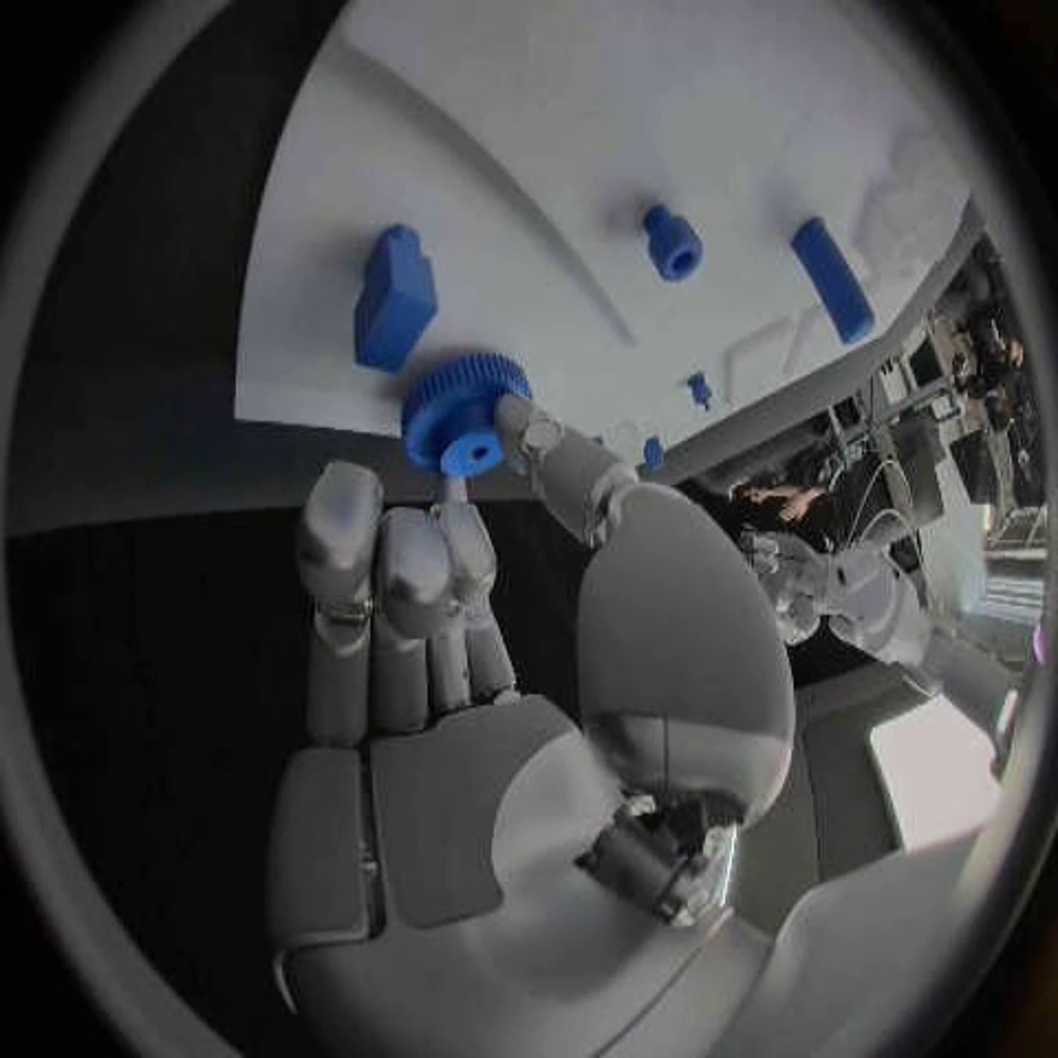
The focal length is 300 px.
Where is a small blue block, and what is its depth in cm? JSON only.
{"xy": [397, 303], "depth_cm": 5.3}
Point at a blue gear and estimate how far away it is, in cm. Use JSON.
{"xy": [446, 424], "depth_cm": 12.0}
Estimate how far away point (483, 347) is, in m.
0.113
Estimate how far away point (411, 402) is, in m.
0.118
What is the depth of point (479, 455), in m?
0.132
